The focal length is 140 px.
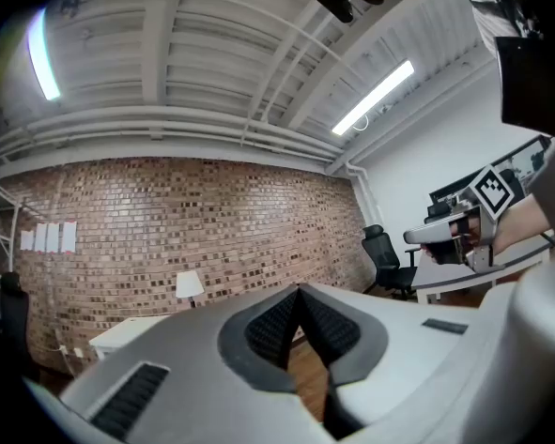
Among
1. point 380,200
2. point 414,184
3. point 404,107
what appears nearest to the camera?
point 404,107

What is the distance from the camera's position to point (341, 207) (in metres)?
2.291

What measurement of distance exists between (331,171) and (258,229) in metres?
1.674

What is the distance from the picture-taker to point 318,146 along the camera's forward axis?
2004 millimetres

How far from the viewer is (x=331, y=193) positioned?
7.474 ft

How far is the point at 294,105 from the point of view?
53.52 inches

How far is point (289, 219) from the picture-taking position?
1.751m

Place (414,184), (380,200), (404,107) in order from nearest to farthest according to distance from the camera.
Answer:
(404,107), (414,184), (380,200)

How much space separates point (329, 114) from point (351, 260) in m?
2.266

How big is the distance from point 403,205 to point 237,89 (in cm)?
285.7

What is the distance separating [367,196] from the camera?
2226mm

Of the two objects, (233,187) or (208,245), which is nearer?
(208,245)

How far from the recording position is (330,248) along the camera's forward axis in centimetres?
190.4

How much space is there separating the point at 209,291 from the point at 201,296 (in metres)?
0.085

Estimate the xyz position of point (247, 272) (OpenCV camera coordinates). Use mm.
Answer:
(-298, 500, 1353)

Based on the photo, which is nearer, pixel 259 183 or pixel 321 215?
pixel 259 183

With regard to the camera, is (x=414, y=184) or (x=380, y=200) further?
(x=380, y=200)

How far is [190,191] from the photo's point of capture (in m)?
1.312

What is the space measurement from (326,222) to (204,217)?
5.262 feet

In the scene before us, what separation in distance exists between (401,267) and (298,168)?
2.451 m

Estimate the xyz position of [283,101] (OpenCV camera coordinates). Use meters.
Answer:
(0.044, -1.493, 1.423)

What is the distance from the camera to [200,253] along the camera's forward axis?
1.213 m

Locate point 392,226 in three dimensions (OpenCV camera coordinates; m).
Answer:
(1.953, 0.103, 1.993)
